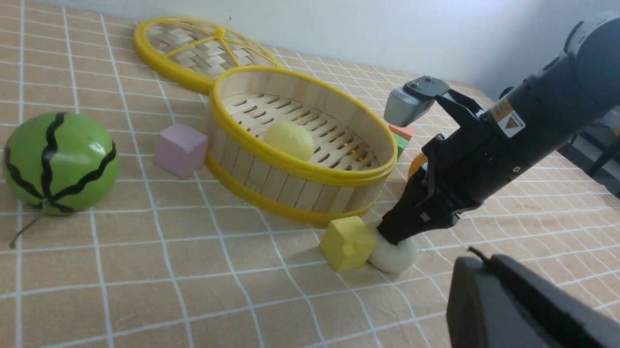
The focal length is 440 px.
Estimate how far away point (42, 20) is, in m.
0.566
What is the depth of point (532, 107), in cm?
31.1
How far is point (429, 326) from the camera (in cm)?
38.6
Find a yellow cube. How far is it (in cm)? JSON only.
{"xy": [347, 243], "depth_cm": 38.9}
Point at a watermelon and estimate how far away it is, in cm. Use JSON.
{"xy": [61, 156], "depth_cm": 29.7}
